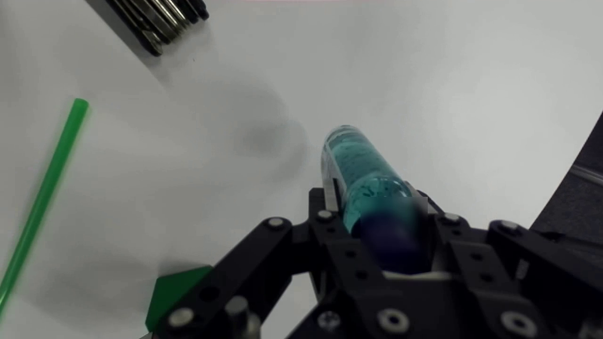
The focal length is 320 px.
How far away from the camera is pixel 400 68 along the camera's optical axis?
25.0cm

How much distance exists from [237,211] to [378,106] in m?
0.146

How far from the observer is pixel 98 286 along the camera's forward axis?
280mm

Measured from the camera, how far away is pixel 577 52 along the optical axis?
0.898 ft

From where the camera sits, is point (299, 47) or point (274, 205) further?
point (274, 205)

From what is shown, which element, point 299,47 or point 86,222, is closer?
point 299,47

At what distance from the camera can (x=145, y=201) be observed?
256 millimetres

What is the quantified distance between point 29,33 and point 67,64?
2.4cm

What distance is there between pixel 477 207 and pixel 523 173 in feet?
0.177

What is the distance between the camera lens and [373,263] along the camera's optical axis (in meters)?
0.092

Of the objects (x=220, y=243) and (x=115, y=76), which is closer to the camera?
(x=115, y=76)

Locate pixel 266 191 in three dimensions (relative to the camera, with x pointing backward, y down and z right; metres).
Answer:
(-0.272, 0.019, -0.025)

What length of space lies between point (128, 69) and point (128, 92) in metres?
0.015

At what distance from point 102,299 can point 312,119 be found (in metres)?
0.243

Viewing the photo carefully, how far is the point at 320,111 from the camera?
252 millimetres

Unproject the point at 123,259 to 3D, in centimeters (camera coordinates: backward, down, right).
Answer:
(-27.4, 7.7, -14.7)

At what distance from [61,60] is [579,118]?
42.8cm

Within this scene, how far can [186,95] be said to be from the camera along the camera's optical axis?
228mm

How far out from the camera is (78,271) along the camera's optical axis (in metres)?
0.271

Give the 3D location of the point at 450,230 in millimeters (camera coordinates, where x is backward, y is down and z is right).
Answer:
(-119, 23, 57)

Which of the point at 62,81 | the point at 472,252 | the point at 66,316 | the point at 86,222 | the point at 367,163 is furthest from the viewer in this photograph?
the point at 66,316

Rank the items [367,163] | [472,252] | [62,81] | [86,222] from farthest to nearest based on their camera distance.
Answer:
[86,222] > [62,81] > [367,163] > [472,252]

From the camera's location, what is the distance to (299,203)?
0.930 ft
